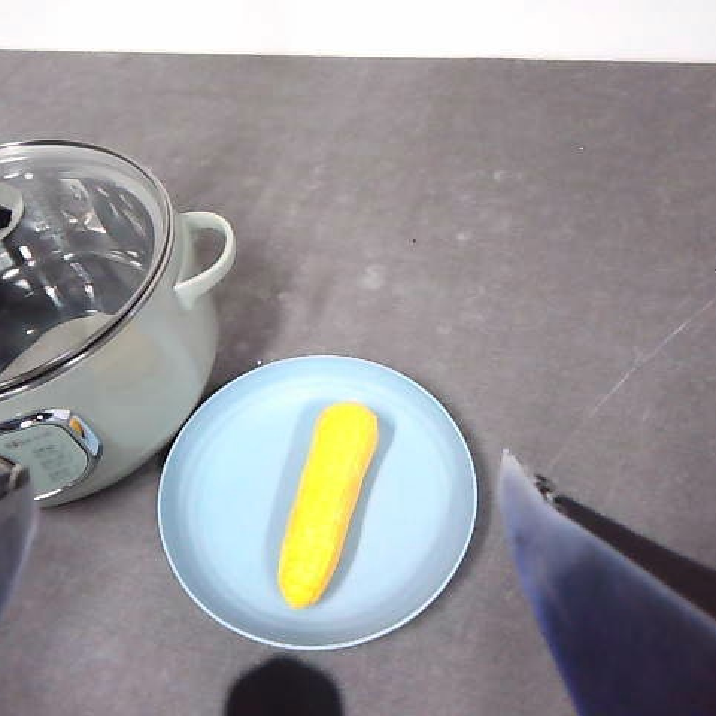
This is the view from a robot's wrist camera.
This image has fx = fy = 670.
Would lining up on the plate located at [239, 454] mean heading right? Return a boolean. False
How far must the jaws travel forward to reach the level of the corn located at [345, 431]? Roughly 10.3 inches
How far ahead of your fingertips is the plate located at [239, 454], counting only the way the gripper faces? Roughly 11.6 inches
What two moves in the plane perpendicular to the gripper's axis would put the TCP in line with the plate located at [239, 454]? 0.9 inches left, then 6.3 inches down
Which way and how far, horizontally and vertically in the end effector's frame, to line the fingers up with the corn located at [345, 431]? 1.8 inches right, then 4.9 inches down
